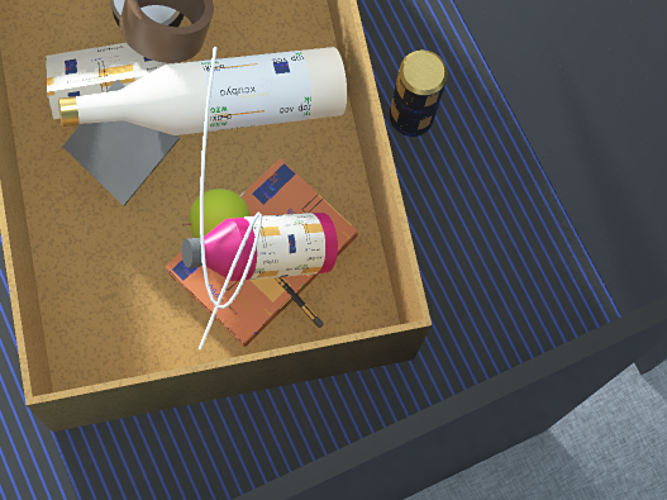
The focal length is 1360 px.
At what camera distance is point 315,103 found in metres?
1.468

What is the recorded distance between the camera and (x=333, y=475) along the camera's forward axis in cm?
121.1

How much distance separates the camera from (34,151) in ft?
5.127

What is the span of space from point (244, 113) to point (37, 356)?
332 millimetres

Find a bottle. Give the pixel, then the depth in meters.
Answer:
(274,247), 1.417 meters

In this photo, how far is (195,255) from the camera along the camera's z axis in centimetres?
139.5

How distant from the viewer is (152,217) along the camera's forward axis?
154.8cm

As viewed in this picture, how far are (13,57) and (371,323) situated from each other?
519mm

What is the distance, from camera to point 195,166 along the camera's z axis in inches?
61.68

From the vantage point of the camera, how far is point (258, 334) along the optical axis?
59.67 inches

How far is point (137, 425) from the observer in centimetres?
148.4

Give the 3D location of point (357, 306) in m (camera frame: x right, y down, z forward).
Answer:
(0.027, 0.064, 1.530)

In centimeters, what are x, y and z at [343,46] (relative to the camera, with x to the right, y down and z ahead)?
(1.2, -23.4, 156.2)

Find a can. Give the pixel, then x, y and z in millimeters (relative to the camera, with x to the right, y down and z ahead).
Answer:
[418, 93], at (91, -169, 1467)
